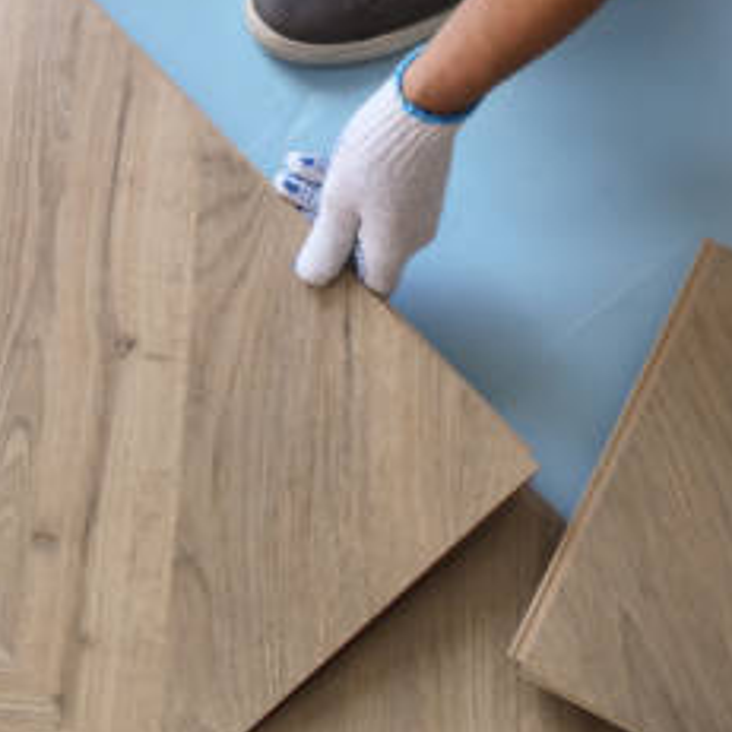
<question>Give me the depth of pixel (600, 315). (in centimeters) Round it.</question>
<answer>roughly 154cm</answer>
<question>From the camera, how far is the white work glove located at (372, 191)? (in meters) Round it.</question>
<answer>roughly 1.35m</answer>
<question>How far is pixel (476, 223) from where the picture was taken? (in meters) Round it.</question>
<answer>roughly 1.57m</answer>
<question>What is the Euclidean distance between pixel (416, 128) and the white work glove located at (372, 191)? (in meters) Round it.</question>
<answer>roughly 0.06m</answer>
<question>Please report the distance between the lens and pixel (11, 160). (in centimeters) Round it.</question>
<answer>roughly 140cm</answer>
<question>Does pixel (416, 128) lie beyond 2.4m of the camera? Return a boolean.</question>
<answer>false</answer>
